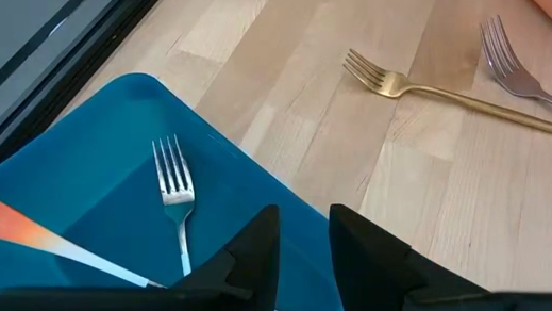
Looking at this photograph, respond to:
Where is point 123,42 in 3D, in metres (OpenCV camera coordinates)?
(-0.138, -0.103, 0.309)

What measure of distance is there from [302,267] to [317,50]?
0.178m

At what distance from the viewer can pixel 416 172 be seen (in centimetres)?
23.3

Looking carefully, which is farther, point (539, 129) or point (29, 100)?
point (29, 100)

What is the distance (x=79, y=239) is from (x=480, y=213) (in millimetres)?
258

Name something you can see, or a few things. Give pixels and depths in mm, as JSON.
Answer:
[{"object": "blue container", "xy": [87, 154], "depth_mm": 210}]

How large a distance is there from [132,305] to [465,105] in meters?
0.276

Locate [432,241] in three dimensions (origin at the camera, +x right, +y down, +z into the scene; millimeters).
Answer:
(96, 52, 211)

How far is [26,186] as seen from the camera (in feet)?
0.618

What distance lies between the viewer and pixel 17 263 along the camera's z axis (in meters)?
0.181

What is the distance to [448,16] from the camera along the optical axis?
11.88 inches

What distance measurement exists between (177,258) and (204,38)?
19.1 centimetres

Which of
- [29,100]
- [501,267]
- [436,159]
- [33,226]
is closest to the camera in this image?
[33,226]

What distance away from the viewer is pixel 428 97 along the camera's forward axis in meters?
0.263

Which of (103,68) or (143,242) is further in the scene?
(103,68)

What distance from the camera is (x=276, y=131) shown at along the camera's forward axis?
255 millimetres

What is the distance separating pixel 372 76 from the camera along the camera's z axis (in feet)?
0.886

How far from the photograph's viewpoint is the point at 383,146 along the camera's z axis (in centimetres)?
24.4
